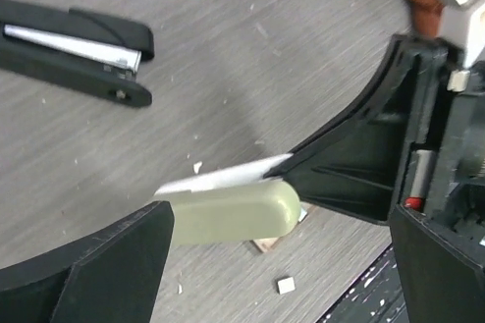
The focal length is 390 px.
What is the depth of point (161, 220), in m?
0.135
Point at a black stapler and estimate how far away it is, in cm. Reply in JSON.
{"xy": [81, 50], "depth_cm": 29.3}
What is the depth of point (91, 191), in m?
0.309
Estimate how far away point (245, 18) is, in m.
0.380
